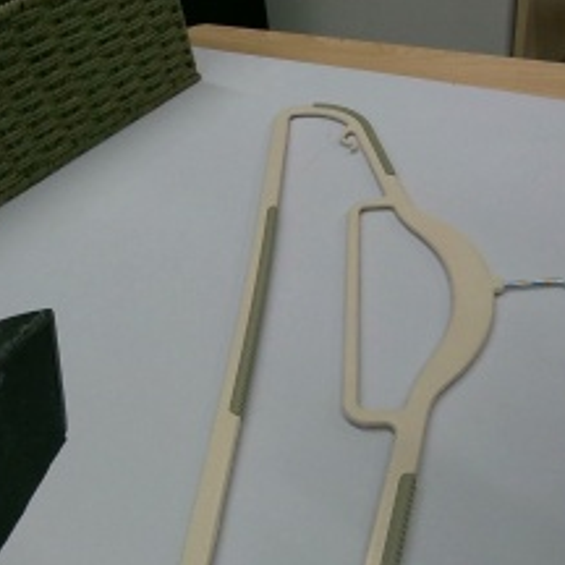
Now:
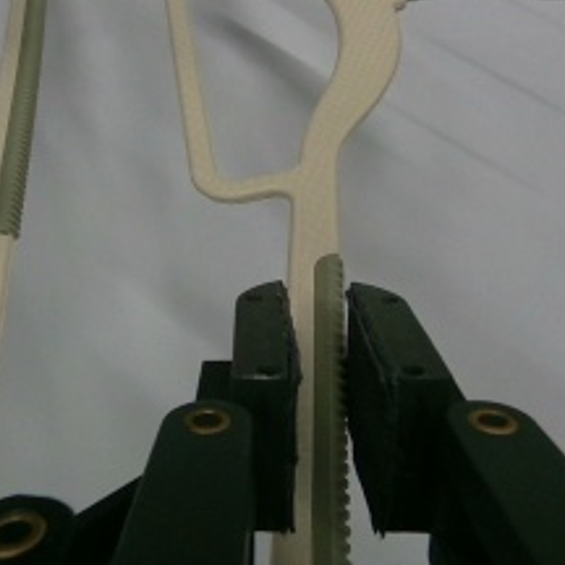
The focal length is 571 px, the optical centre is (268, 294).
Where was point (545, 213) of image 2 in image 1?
[549, 357]
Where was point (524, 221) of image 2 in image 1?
[529, 366]
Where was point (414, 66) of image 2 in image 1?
[423, 257]
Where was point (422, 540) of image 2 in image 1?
out of view
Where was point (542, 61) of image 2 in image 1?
[535, 233]
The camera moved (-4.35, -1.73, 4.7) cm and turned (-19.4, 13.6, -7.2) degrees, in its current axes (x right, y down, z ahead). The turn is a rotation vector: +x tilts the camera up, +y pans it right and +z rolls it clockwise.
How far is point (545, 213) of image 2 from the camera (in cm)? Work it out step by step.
Match in image 1: (549, 357)
Lens distortion: small
With the camera's turn undone = (549, 357) rotated by (19.4, -13.6, 7.2) degrees = (400, 188)
Disparity in x = 400 − 545 = -145 px
Pixels from centre = 400 − 268 = 132 px
Depth = (focal length × move right − pixels from centre × move ahead) ÷ disparity = (571 × (-4.35) − 132 × 4.7) ÷ (-145) = (-2483.85 − 620.4) ÷ (-145) = -3104.25 ÷ (-145) = 21.4 cm
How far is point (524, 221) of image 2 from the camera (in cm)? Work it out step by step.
Match in image 1: (529, 366)
Lens distortion: small
With the camera's turn undone = (529, 366) rotated by (19.4, -13.6, 7.2) degrees = (381, 194)
Disparity in x = 381 − 524 = -143 px
Pixels from centre = 381 − 268 = 113 px
Depth = (focal length × move right − pixels from centre × move ahead) ÷ disparity = (571 × (-4.35) − 113 × 4.7) ÷ (-143) = (-2483.85 − 531.1) ÷ (-143) = -3014.95 ÷ (-143) = 21.1 cm
